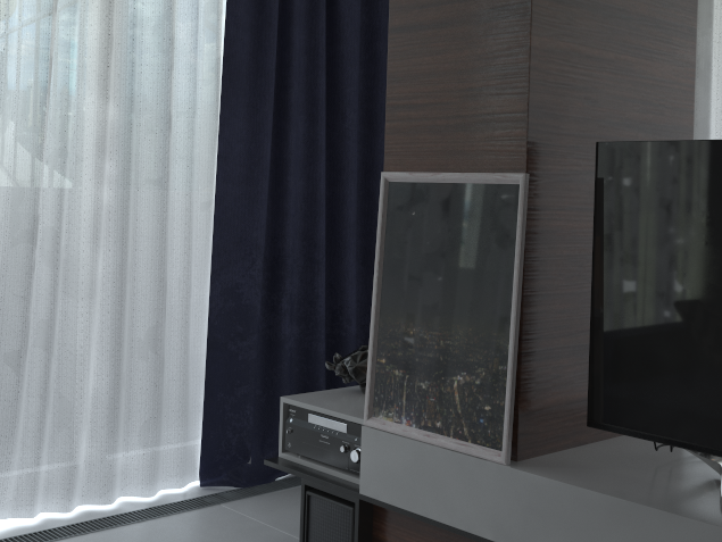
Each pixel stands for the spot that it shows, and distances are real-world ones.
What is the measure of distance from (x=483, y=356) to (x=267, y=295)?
1723mm

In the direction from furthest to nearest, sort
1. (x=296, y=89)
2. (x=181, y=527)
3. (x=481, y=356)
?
(x=296, y=89) > (x=181, y=527) > (x=481, y=356)

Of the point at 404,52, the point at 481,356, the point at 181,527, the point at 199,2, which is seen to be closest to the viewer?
the point at 481,356

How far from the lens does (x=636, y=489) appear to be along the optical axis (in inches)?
90.3

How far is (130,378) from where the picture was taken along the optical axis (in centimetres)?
370

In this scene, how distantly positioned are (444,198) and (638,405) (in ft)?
2.30

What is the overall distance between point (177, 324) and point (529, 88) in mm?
1873

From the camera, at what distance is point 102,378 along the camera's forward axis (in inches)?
142

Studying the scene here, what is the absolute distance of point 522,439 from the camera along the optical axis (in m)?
2.50

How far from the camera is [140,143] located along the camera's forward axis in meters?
3.65

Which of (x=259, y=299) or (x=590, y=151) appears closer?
(x=590, y=151)

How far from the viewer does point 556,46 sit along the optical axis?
2.48m

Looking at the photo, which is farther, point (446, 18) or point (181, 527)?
point (181, 527)

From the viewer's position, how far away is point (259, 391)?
412 centimetres

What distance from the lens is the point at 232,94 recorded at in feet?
12.6

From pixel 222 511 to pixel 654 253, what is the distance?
1.95m

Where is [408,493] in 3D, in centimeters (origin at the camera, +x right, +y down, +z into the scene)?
(12, 58, 269)

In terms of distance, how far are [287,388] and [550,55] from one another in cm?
210

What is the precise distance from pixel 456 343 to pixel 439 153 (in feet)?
1.63

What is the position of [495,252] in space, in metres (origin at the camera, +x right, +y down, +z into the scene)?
(0.33, -0.05, 2.50)

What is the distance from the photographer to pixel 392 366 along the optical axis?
2.75m

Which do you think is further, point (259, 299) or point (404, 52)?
point (259, 299)

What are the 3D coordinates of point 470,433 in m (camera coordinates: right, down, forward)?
(0.27, 0.40, 2.54)
